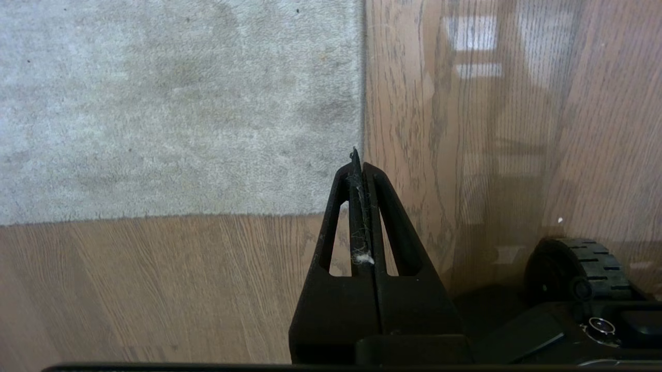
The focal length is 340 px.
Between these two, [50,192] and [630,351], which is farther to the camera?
[50,192]

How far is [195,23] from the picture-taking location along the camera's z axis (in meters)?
0.415

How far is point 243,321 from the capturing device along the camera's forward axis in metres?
0.614

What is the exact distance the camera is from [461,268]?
56.1 centimetres

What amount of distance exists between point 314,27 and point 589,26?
0.344 metres

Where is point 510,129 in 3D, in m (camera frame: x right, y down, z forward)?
(0.249, -0.088, 0.469)

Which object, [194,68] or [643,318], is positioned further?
[194,68]

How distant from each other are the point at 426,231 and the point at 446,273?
0.090 meters

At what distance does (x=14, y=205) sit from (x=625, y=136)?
0.923m

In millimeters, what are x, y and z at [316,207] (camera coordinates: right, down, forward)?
(-22, 22, 488)

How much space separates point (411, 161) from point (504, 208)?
0.167 meters

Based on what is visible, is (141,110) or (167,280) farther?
(167,280)

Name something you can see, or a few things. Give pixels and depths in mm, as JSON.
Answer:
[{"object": "base wheel", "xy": [573, 268], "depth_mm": 446}, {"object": "rug", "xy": [155, 103], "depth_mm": 455}]

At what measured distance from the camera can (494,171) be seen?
49.3 cm

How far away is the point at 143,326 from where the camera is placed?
626mm

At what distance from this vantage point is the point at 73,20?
1.375ft

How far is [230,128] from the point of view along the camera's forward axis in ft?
1.523

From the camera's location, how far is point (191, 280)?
1.909 ft
